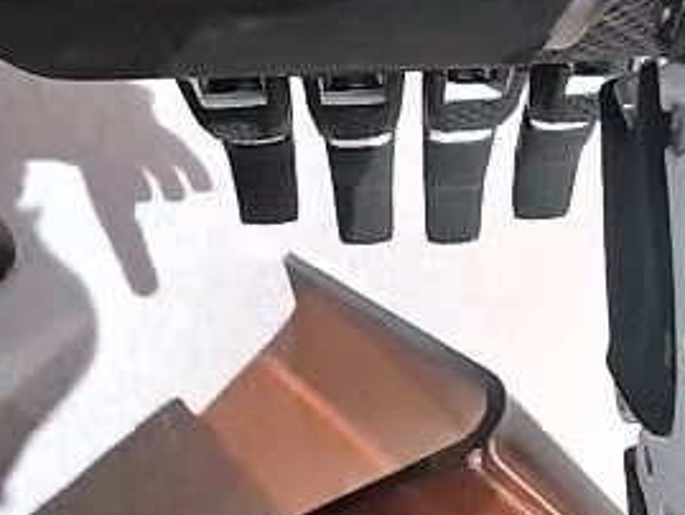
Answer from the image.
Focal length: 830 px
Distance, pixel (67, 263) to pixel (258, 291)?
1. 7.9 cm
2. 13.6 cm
2.
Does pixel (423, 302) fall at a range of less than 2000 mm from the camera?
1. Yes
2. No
1.
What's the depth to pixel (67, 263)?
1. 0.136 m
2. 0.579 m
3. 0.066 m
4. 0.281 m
2.
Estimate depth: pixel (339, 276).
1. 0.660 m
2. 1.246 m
1.
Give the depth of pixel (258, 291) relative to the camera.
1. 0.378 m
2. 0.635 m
2.
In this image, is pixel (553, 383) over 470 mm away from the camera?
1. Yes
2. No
1.
